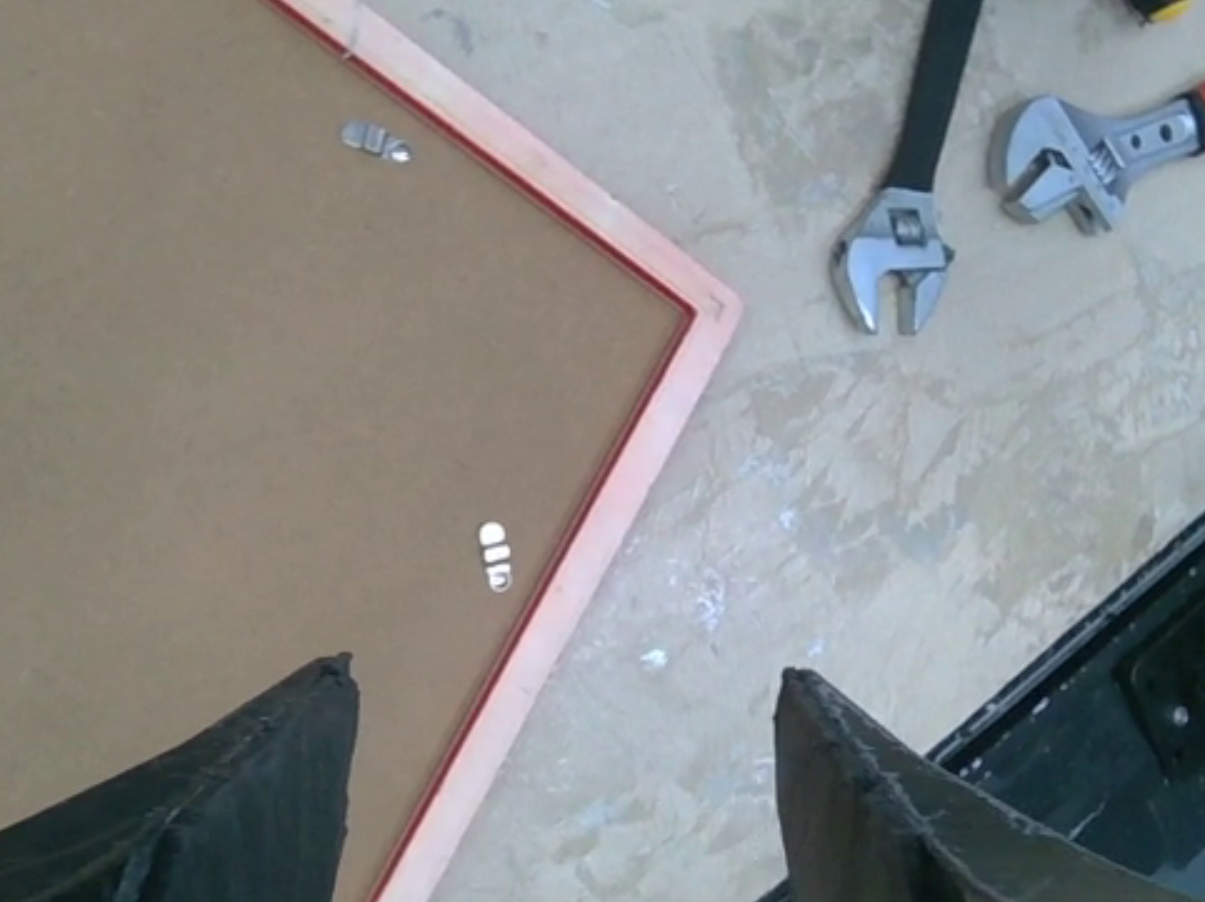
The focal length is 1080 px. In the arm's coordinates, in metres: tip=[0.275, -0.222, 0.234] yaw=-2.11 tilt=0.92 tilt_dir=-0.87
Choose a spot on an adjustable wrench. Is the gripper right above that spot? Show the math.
Adjustable wrench: pixel (891, 243)
Spot straight below the gripper: (332, 593)
Offset right in the image ~ 0.212 m
Offset up in the image ~ 0.133 m
Image right, in the arm's axes = (cos(yaw), sin(yaw)) = (cos(-2.11), sin(-2.11)) = (-0.513, -0.858)
Image up, in the arm's axes = (-sin(yaw), cos(yaw)) = (0.858, -0.513)
Move = offset right * image right + offset up * image up = 0.212 * (-0.513, -0.858) + 0.133 * (0.858, -0.513) = (0.005, -0.250) m
Goal = tip + move = (0.275, -0.222) + (0.005, -0.250) = (0.280, -0.472) m
Length of the move = sqrt(0.005**2 + (-0.250)**2) = 0.250 m
Lined up (within 0.02 m)? 0.250 >= 0.02, so no
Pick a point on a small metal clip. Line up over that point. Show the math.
Small metal clip: pixel (368, 136)
Spot straight below the gripper: (332, 593)
Offset right in the image ~ 0.010 m
Offset up in the image ~ 0.146 m
Image right, in the arm's axes = (cos(yaw), sin(yaw)) = (cos(-2.11), sin(-2.11)) = (-0.513, -0.858)
Image up, in the arm's axes = (-sin(yaw), cos(yaw)) = (0.858, -0.513)
Move = offset right * image right + offset up * image up = 0.010 * (-0.513, -0.858) + 0.146 * (0.858, -0.513) = (0.120, -0.083) m
Goal = tip + move = (0.275, -0.222) + (0.120, -0.083) = (0.395, -0.305) m
Length of the move = sqrt(0.120**2 + (-0.083)**2) = 0.146 m
Lined up to begin with (within 0.02 m)? 0.146 >= 0.02, so no
